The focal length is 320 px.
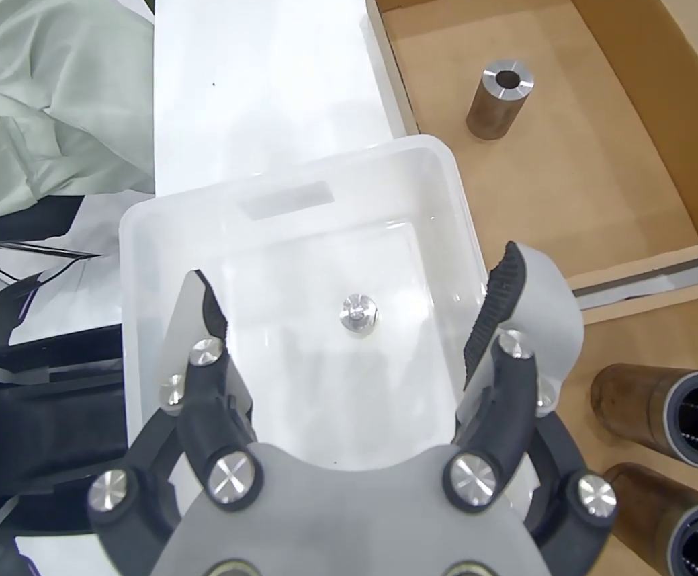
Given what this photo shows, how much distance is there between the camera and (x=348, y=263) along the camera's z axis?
0.264m

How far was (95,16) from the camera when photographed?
0.330 metres

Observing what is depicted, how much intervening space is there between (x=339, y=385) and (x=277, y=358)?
0.177ft

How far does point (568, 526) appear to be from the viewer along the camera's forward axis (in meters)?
0.063

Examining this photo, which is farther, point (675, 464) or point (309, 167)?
point (675, 464)

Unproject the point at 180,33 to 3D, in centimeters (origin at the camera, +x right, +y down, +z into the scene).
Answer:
(-19.1, -28.3, 33.1)

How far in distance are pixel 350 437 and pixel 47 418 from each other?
1.947 feet

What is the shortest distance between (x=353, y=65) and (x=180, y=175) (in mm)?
199

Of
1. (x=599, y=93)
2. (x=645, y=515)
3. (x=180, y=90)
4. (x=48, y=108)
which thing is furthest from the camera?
(x=48, y=108)

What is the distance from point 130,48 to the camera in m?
0.358

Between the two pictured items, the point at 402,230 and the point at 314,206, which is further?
the point at 402,230

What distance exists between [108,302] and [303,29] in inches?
20.46

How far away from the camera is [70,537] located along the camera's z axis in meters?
0.507

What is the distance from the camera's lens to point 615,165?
0.238 meters

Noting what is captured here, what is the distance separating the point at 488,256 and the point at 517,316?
0.177 metres

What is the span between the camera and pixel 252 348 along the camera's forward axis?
0.267m

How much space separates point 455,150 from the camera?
26.2 centimetres

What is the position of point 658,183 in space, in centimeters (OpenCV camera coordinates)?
(25.5, -8.4, 23.0)

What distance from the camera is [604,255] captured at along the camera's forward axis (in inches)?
9.09

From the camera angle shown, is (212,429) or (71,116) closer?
(212,429)

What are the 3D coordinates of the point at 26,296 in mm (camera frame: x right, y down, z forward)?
(-569, 17, 569)

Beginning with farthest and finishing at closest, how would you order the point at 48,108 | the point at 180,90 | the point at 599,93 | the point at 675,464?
the point at 48,108 → the point at 180,90 → the point at 599,93 → the point at 675,464

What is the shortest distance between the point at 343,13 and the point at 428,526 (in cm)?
41.4
